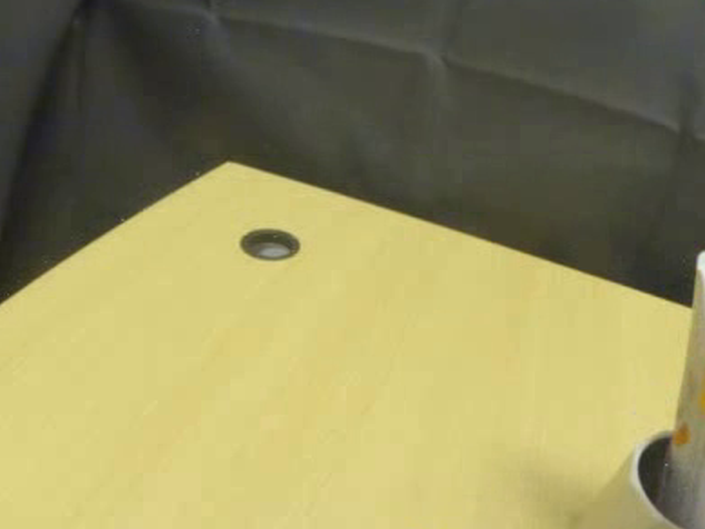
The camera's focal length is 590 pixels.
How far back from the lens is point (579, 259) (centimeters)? Roughly 66.7cm from the viewpoint.
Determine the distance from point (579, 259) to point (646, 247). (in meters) Estimated: 0.085m.
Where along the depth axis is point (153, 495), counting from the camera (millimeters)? That's 297mm.
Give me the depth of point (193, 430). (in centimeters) Maybe 34.3cm.
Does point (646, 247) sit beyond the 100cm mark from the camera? no
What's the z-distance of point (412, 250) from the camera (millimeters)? Depth: 572mm.
